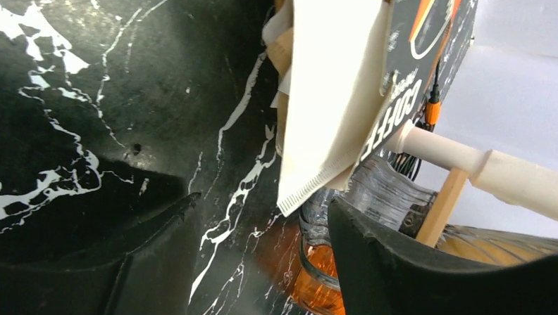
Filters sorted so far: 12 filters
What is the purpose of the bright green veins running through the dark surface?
The veins on the dark surface are white, not green.

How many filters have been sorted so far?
So far, 12 filters have been sorted.

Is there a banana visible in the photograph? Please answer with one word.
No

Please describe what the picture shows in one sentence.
The picture shows two dark gripper fingers near pale paper sheets and a dark package with light lettering, beside glassware and a pale cylindrical object, over a dark, marble-patterned surface.

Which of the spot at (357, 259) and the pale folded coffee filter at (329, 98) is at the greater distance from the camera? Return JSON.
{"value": "pale folded coffee filter at (329, 98)"}

